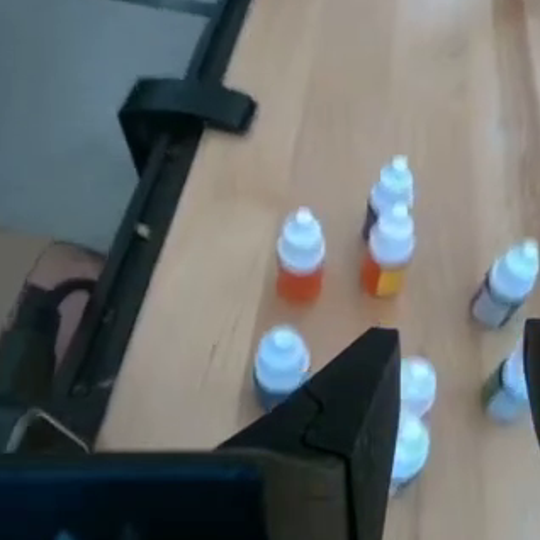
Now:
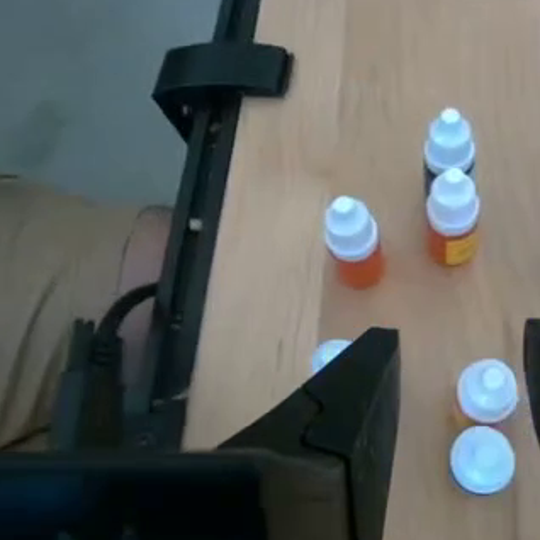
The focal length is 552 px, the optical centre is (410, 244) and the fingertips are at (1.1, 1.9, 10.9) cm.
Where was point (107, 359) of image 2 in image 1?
[49, 327]
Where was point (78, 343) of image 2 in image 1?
[28, 305]
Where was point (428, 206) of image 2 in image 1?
[371, 236]
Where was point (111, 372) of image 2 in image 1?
[49, 341]
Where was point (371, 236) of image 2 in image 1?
[319, 254]
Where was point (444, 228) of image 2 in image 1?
[381, 259]
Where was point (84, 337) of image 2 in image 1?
[33, 300]
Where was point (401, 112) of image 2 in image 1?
[348, 164]
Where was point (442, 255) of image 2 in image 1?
[374, 285]
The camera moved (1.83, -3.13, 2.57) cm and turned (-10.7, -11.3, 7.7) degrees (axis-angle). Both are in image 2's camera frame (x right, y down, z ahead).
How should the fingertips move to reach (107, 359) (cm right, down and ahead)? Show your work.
In image 1: (49, 327)
Lens distortion: small
Corrected for the turn = (49, 327) rotated by (10.7, 11.3, -7.7) degrees = (198, 256)
Shift in y = 256 - 359 = -103 px
Pixels from centre = 256 - 244 = 12 px
Depth = (focal length * move down - pixels from centre * move ahead) / shift = (552 * (-3.13) - 12 * 2.57) / (-103) = (-1727.76 - 30.84) / (-103) = -1758.6 / (-103) = 17.1 cm
Right of the camera = (x - centre x) * depth / focal length = (107 - 410) * 17.1 / 552 = -9.4 cm
Down from the camera = (y - centre y) * depth / focal length = (359 - 244) * 17.1 / 552 = 3.6 cm
Offset = (right, down, depth) - fingertips = (-9.4, 3.6, 17.1) - (1.1, 1.9, 10.9) = (-10.5, 1.7, 6.2) cm
If I closed now, would that point be between the fingertips? no
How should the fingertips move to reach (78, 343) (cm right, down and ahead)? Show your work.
In image 1: (28, 305)
Lens distortion: small
Corrected for the turn = (28, 305) rotated by (10.7, 11.3, -7.7) degrees = (177, 239)
Shift in y = 239 - 343 = -104 px
Pixels from centre = 239 - 244 = -5 px
Depth = (focal length * move down - pixels from centre * move ahead) / shift = (552 * (-3.13) - (-5) * 2.57) / (-104) = (-1727.76 - (-12.85)) / (-104) = -1714.91 / (-104) = 16.5 cm
Right of the camera = (x - centre x) * depth / focal length = (78 - 410) * 16.5 / 552 = -9.9 cm
Down from the camera = (y - centre y) * depth / focal length = (343 - 244) * 16.5 / 552 = 3.0 cm
Offset = (right, down, depth) - fingertips = (-9.9, 3.0, 16.5) - (1.1, 1.9, 10.9) = (-11.0, 1.1, 5.6) cm
If I closed now, would that point be between the fingertips? no
